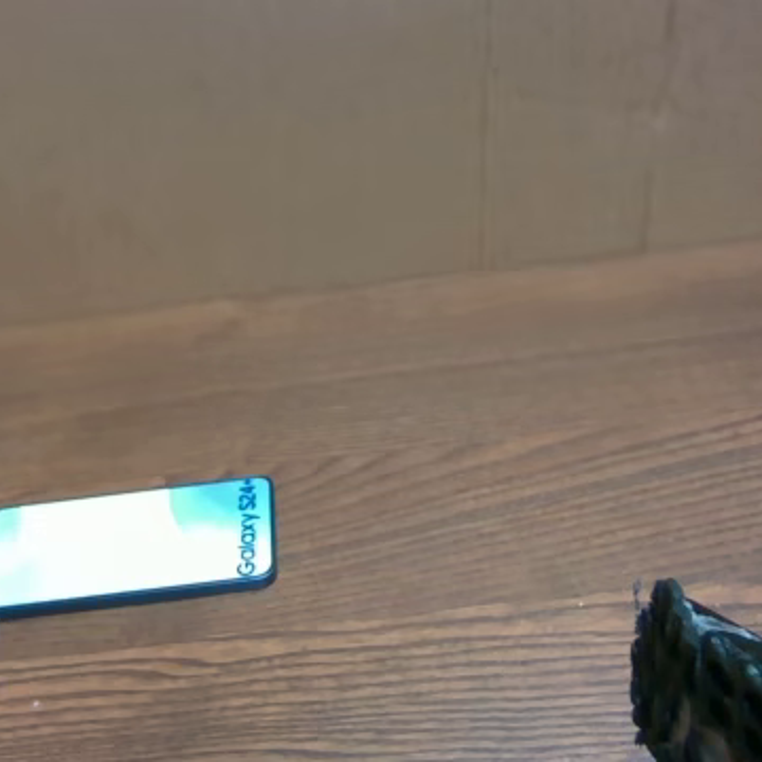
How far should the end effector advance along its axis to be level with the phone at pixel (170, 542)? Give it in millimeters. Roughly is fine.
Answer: 202 mm.
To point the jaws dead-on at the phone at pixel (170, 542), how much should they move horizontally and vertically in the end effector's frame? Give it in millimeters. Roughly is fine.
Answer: Left: 74 mm and down: 151 mm.
